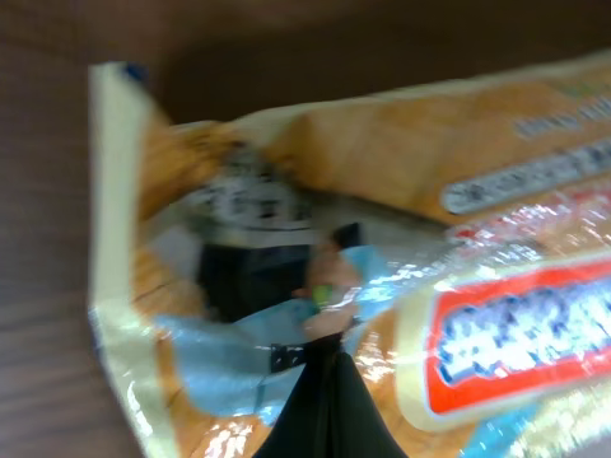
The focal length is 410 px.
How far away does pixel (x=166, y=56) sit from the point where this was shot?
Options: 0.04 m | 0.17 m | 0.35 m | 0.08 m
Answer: 0.08 m
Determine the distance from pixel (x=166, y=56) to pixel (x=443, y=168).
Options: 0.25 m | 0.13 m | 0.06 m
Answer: 0.06 m
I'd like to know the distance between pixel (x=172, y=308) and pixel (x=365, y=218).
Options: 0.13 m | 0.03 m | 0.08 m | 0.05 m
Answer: 0.05 m
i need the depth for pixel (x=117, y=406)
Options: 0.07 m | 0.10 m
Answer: 0.10 m
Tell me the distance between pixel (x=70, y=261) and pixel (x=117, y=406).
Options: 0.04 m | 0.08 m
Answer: 0.04 m
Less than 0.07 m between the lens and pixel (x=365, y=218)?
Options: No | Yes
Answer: No
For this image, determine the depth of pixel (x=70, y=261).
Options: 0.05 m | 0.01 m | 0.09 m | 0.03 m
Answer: 0.09 m
